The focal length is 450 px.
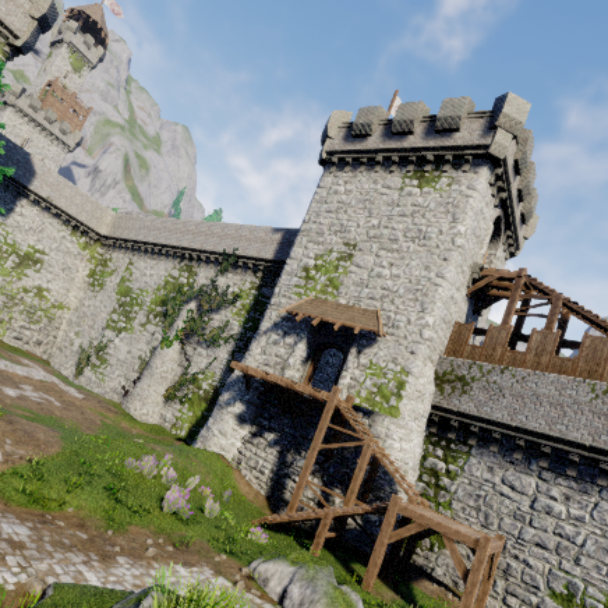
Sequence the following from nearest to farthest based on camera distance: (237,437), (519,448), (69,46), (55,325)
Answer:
(519,448)
(237,437)
(55,325)
(69,46)

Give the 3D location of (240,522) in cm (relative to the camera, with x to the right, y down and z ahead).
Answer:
(-256, 878, 1712)

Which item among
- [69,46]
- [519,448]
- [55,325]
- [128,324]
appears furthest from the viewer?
[69,46]

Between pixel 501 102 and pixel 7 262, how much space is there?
38.1m

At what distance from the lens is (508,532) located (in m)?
17.9

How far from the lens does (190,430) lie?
29.3 meters

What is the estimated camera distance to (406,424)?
20302mm

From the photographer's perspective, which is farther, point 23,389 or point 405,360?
point 23,389

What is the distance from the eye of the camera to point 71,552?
9.40 metres

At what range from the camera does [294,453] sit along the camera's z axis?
72.4 feet

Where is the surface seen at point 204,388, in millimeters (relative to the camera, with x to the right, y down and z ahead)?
(-6972, 5923, 30255)

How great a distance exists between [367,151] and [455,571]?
72.9ft

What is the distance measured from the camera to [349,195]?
89.2 feet

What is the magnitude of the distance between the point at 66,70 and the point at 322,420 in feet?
264

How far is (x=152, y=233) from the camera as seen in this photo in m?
39.5

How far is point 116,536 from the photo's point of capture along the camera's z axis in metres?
11.4

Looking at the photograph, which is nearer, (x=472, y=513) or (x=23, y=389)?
(x=472, y=513)

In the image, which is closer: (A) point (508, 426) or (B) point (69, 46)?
(A) point (508, 426)

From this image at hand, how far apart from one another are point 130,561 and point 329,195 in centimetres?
2255

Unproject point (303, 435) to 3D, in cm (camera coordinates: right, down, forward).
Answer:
(-7, 681, 2245)

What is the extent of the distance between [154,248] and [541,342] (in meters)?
30.7

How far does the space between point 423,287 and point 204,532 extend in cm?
1494

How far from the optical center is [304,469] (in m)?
19.3
